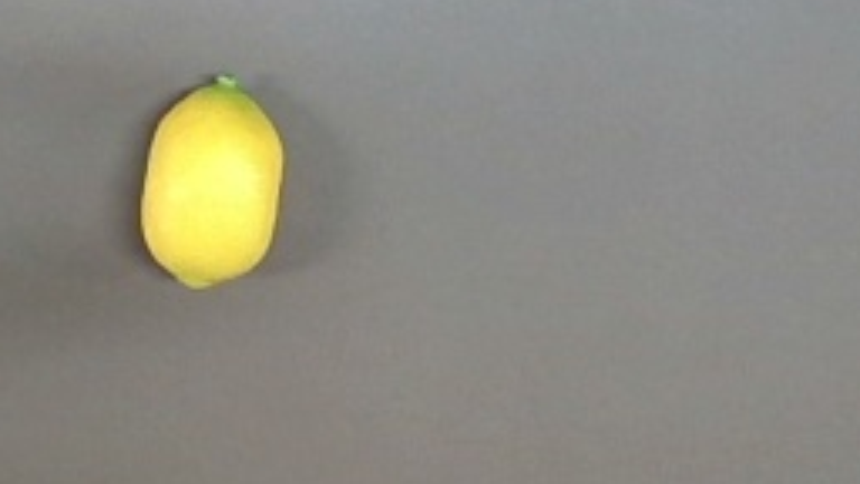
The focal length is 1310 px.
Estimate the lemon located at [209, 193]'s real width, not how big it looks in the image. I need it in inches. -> I'd say 2.3in.
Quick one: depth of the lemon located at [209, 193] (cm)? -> Roughly 54.3cm from the viewpoint.
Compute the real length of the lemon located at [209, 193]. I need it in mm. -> Roughly 94mm at its longest.
